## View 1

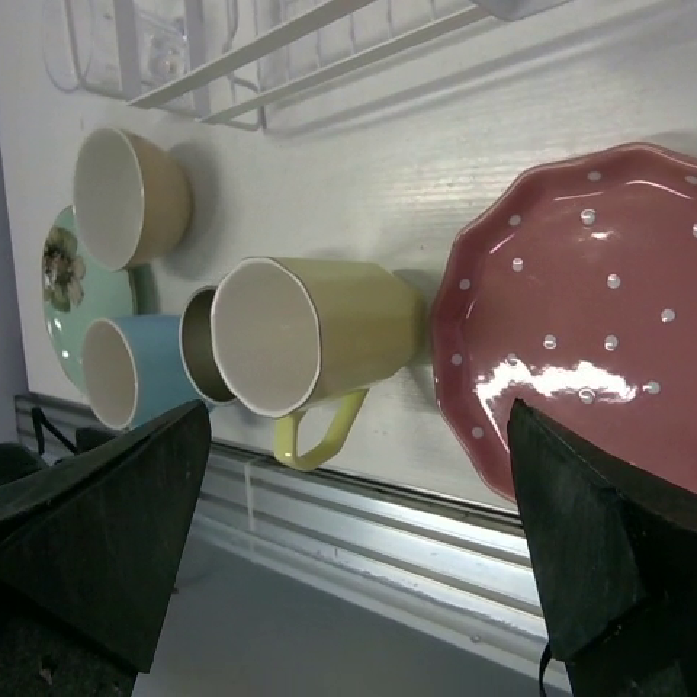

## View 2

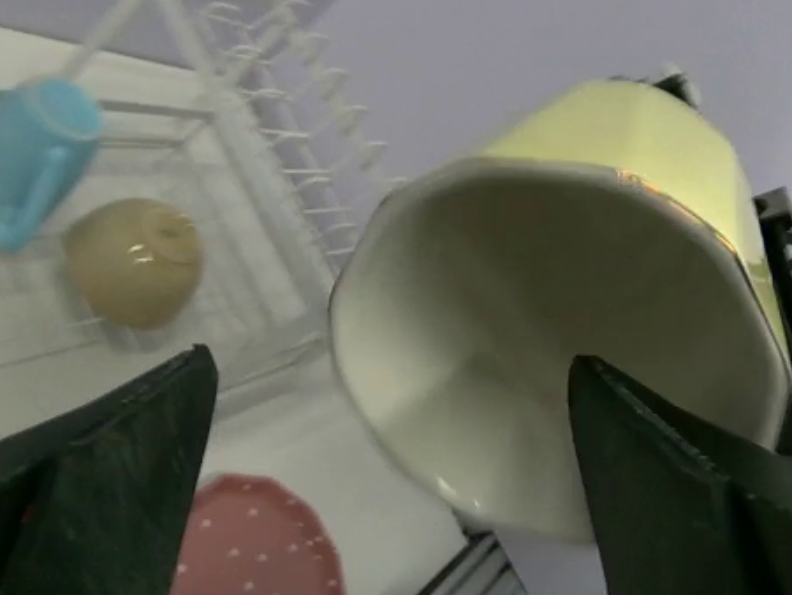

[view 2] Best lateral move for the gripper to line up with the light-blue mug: left.
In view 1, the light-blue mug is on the left.
